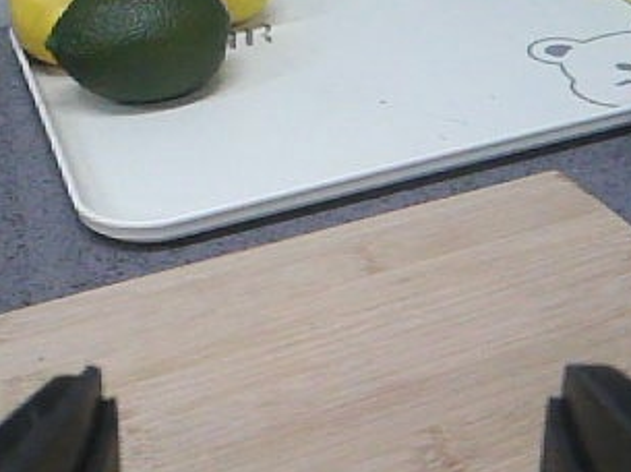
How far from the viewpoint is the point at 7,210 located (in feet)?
1.43

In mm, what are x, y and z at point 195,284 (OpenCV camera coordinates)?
(-42, 17, 359)

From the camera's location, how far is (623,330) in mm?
326

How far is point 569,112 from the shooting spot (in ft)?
1.58

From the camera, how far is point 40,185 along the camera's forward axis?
0.45m

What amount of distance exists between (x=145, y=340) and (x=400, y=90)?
9.12 inches

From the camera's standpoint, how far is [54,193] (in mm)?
446

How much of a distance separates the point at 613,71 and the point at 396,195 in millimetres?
165

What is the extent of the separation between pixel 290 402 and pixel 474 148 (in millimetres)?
176

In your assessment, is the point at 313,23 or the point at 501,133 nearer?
the point at 501,133

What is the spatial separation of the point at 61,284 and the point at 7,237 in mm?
46

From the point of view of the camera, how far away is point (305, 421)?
0.983 feet

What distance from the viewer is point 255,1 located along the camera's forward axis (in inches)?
22.45

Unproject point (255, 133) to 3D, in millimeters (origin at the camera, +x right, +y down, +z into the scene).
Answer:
(-28, -49, 479)

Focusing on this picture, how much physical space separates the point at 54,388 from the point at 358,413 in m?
0.20

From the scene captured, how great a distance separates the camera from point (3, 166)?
0.47 metres

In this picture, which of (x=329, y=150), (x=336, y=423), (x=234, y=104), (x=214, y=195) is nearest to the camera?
(x=336, y=423)

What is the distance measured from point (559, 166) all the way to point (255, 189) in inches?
5.29

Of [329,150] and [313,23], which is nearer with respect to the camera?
[329,150]

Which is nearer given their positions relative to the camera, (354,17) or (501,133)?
(501,133)

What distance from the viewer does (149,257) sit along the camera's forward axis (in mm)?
399

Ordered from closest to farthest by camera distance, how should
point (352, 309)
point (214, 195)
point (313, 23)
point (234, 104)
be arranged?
point (352, 309) → point (214, 195) → point (234, 104) → point (313, 23)

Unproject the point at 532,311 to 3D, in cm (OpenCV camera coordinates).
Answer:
(7.2, 2.5, 33.5)
